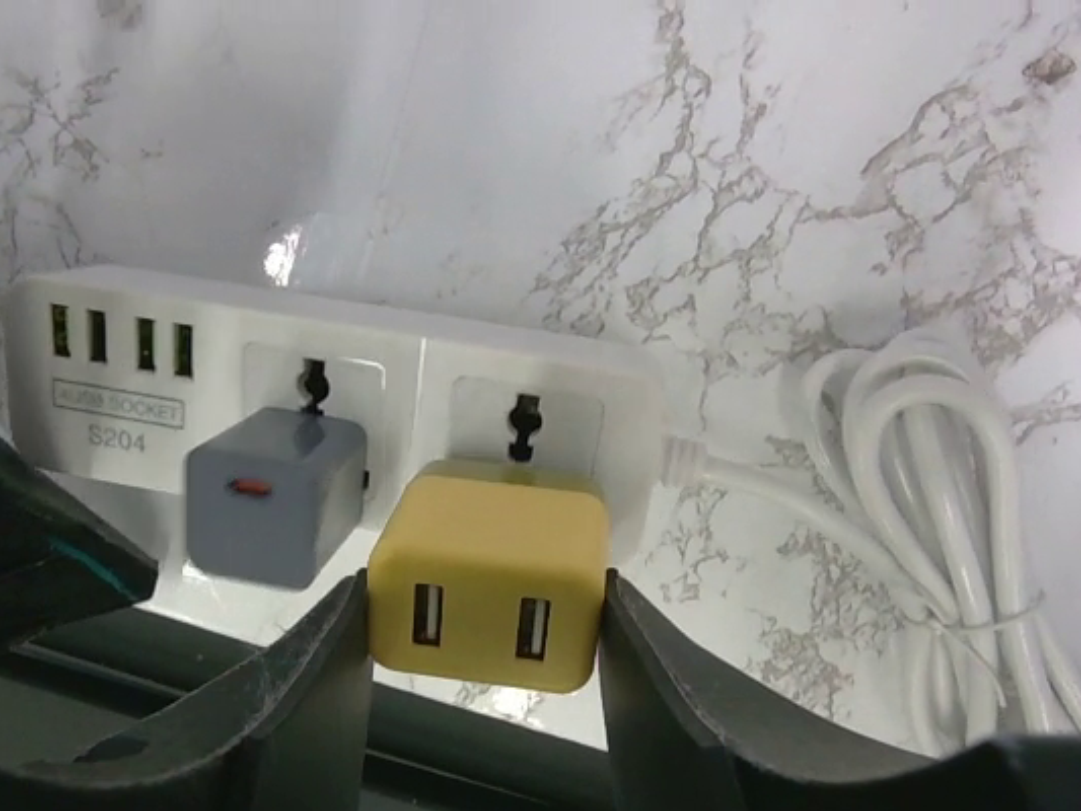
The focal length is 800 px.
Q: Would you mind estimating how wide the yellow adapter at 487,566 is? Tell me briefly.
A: About 1.5 inches.
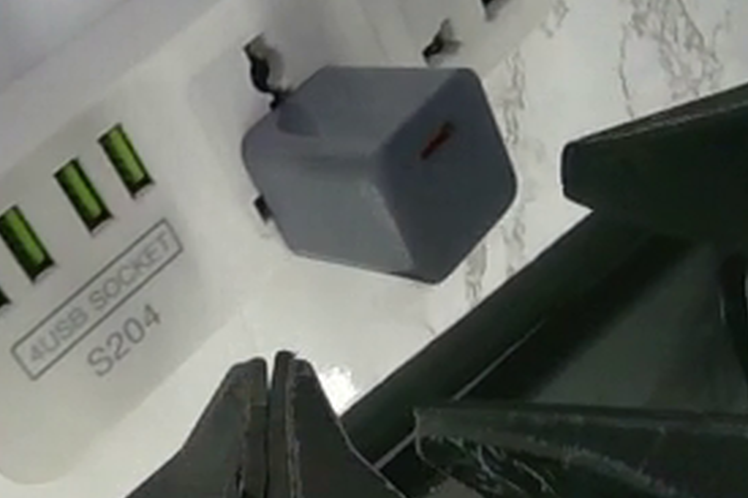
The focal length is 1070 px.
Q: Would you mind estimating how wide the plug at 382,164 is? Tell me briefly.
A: About 1.8 inches.
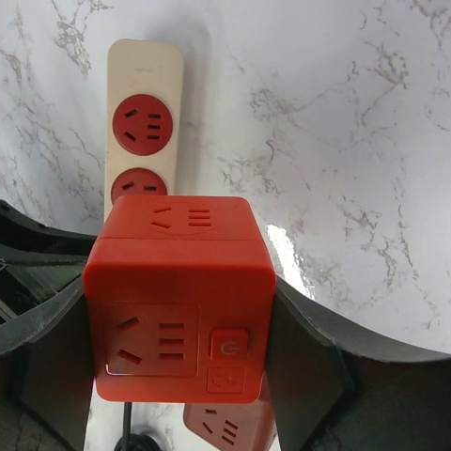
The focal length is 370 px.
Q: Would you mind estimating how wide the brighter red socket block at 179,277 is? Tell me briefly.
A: About 2.2 inches.
